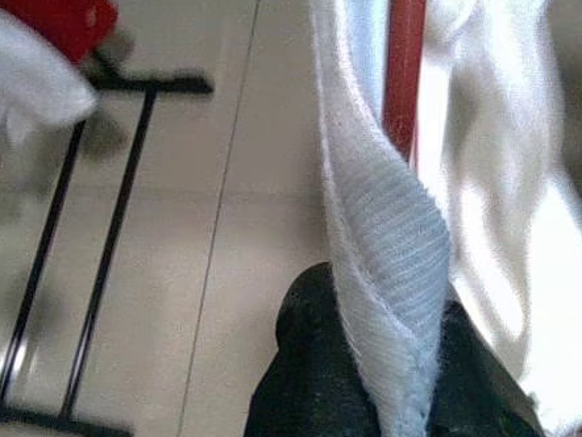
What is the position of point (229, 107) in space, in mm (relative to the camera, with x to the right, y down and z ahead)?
(-113, -208, 1029)

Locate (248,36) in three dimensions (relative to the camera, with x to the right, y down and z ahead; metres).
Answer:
(-0.081, -0.354, 1.064)

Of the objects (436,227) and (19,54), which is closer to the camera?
(436,227)

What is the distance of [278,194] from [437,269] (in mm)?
896

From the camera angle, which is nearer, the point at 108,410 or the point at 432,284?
the point at 432,284

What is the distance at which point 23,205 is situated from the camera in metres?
1.089

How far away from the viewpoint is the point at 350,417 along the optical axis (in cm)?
5.6

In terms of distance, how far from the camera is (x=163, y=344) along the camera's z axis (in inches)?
36.51

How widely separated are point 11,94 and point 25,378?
527 mm

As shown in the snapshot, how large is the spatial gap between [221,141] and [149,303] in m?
0.323

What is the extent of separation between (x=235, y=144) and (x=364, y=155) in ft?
3.144

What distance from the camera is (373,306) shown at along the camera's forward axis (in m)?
0.060

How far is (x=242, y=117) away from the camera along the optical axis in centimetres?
101.5

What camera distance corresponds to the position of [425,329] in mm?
58

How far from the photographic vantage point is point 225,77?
105.0 cm

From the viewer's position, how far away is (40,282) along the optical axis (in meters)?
1.028

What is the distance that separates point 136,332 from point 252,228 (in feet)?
0.898

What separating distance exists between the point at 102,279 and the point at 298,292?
985 mm

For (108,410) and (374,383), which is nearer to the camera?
(374,383)

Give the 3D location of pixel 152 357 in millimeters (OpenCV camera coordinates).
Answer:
(-239, 242, 926)

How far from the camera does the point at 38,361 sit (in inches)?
38.67

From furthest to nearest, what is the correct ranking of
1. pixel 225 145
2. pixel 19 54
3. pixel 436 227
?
pixel 225 145, pixel 19 54, pixel 436 227

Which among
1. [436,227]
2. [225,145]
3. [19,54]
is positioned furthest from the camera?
[225,145]
